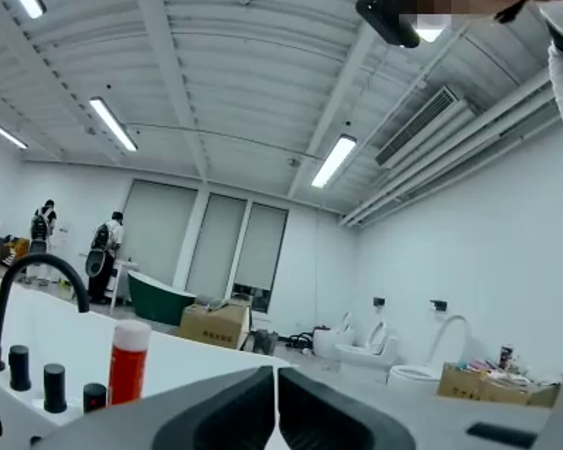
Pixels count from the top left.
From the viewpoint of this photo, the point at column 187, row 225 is 4.16 meters away.
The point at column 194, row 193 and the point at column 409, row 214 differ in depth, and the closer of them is the point at column 409, row 214.
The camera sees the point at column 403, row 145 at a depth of 2.21 meters.
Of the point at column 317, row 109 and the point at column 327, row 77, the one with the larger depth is the point at column 317, row 109.
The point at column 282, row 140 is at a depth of 3.07 meters.
